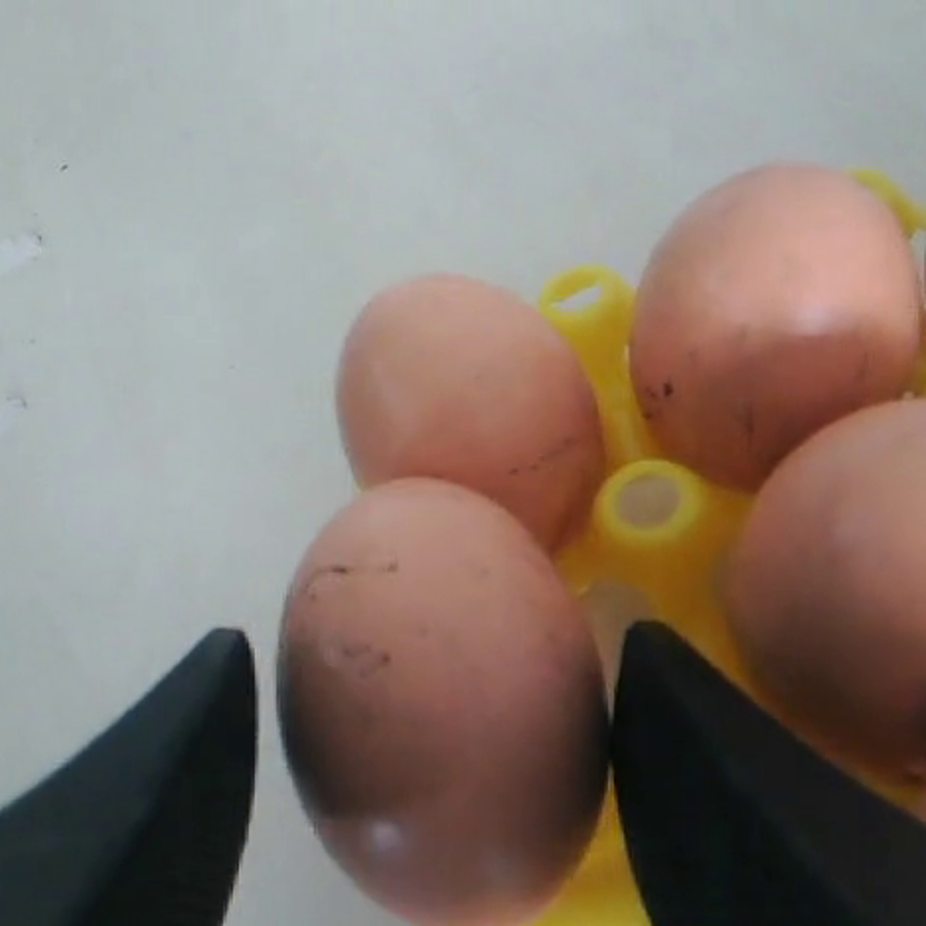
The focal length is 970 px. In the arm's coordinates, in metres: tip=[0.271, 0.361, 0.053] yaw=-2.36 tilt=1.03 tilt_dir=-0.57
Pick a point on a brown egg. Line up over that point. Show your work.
Brown egg: at (443, 733)
Spot straight below the gripper: (440, 691)
Gap right in the picture ≈ 0.005 m
Gap up in the picture ≈ -0.011 m
Picture right, in the arm's axes = (cos(yaw), sin(yaw)) = (cos(-2.36), sin(-2.36)) = (-0.710, -0.704)
Picture up, in the arm's axes = (-sin(yaw), cos(yaw)) = (0.704, -0.710)
Move = gap right * picture right + gap up * picture up = 0.005 * (-0.710, -0.704) + (-0.011) * (0.704, -0.710) = (-0.011, 0.004) m
Goal = tip + move = (0.271, 0.361) + (-0.011, 0.004) = (0.260, 0.365) m
Length of the move = sqrt((-0.011)^2 + 0.004^2) = 0.012 m
Already lined up (within 0.02 m)? 0.012 < 0.02, so yes
